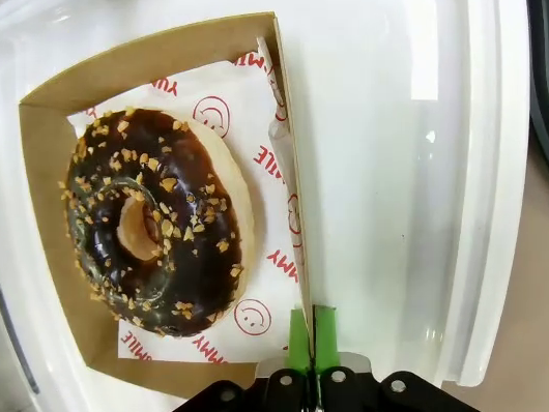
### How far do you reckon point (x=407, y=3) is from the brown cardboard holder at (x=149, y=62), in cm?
9.5 cm

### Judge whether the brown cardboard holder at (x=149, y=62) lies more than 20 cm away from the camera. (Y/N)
N

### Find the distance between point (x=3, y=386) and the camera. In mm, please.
220 mm

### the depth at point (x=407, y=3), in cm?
10.7 cm

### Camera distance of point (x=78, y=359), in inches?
9.0 in

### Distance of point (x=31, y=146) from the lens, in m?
0.150 m

